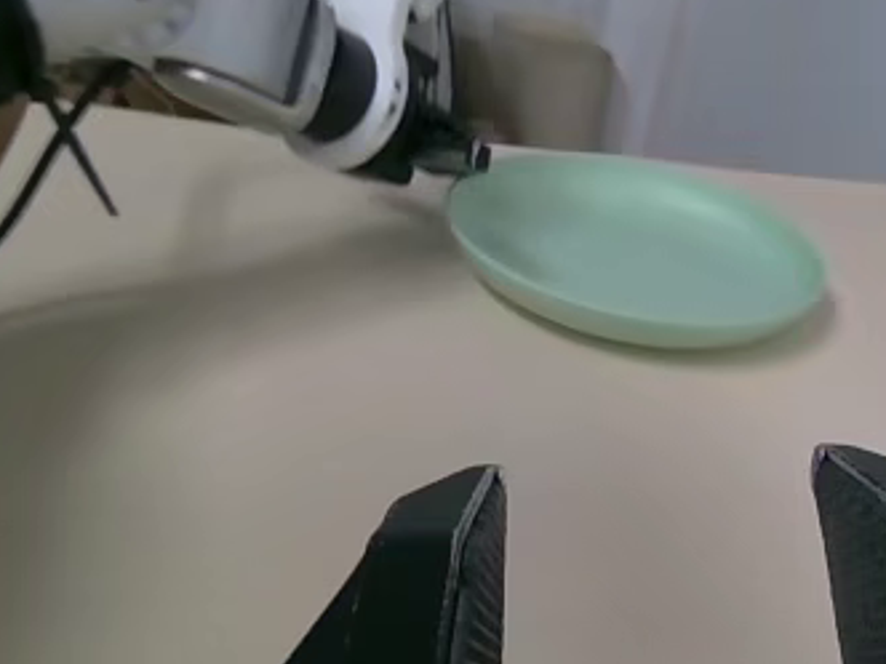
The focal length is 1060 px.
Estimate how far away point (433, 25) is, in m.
0.492
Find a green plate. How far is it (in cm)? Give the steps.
Pixel: (743, 268)
Edges: (451, 221), (822, 283)
Span in pixels = sqrt((822 - 451)^2 + (283 - 221)^2) = 376 px
Real span ≈ 19.4 cm
Depth = focal length * real span / span in pixels = 1060 * 19.4 / 376 = 54.7 cm
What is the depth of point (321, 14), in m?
0.413
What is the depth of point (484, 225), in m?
0.531
